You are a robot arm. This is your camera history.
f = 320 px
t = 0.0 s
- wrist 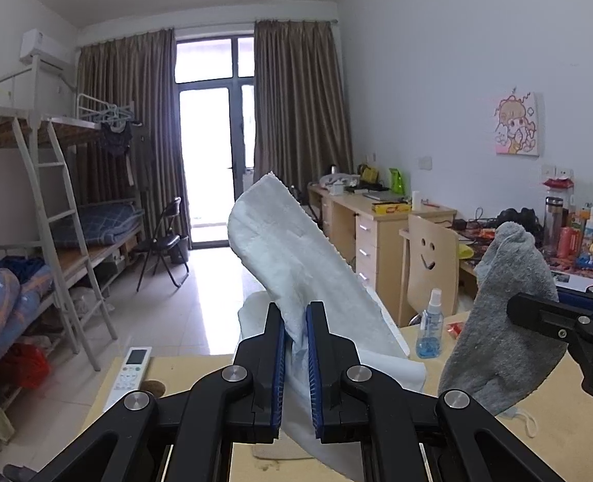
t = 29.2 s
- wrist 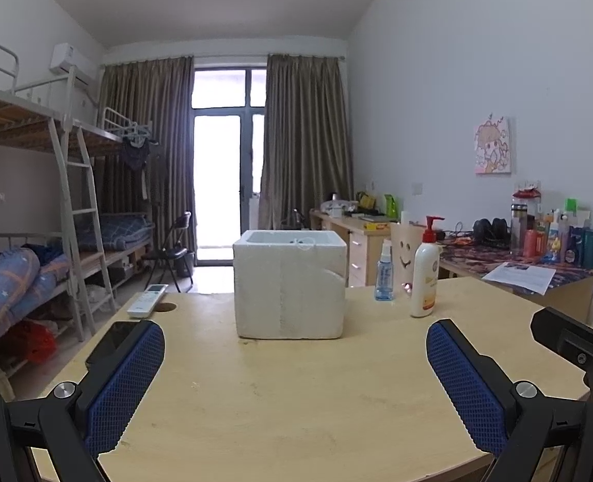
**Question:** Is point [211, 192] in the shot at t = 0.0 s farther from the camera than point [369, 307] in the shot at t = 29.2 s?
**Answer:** Yes.

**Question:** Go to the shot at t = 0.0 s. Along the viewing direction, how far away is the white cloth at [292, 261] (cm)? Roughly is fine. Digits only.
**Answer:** 13

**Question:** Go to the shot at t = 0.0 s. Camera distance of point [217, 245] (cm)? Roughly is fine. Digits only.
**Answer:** 386

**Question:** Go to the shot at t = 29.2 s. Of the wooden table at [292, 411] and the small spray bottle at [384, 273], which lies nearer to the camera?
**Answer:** wooden table

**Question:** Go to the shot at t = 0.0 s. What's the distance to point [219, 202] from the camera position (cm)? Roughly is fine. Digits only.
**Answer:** 379

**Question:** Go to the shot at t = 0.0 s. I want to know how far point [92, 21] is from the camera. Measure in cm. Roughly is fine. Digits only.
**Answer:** 265

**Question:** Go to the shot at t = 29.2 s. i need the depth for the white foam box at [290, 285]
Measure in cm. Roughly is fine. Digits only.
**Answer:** 49

